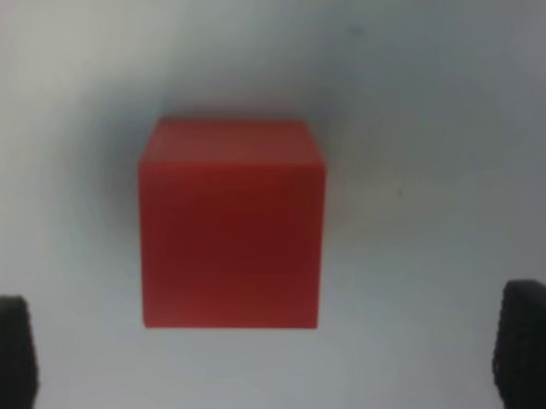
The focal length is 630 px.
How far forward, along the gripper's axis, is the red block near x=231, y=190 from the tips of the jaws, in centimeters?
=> Roughly 2.0cm.
